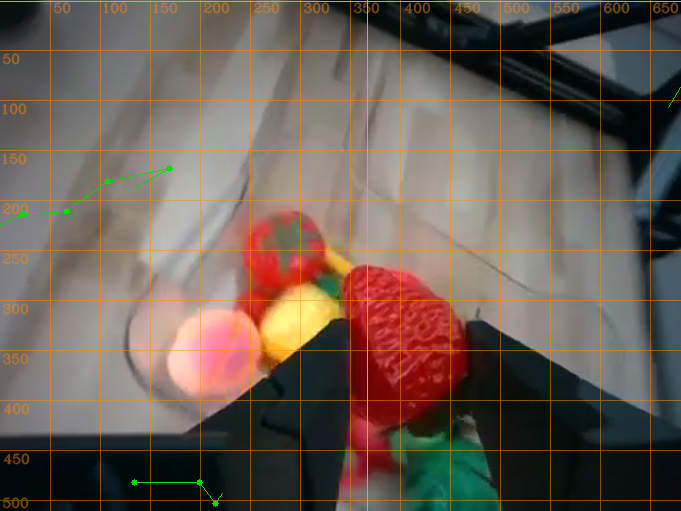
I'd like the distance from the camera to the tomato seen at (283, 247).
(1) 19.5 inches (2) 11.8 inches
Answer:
(2)
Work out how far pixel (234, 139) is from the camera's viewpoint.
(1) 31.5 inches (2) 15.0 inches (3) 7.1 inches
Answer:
(2)
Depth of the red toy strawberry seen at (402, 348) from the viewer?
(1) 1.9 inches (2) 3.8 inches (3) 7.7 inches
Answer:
(2)
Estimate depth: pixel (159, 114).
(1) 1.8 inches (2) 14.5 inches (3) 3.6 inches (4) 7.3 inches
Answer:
(2)
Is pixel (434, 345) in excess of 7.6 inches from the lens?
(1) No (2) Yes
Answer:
(1)
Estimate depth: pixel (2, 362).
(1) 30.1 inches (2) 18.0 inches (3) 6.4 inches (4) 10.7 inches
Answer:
(4)
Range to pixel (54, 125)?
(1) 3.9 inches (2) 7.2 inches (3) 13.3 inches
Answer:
(3)
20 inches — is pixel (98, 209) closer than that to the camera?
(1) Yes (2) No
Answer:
(1)
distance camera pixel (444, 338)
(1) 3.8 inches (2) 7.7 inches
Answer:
(1)
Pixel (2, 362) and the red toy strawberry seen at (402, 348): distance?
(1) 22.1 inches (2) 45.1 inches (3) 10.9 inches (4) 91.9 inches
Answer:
(3)
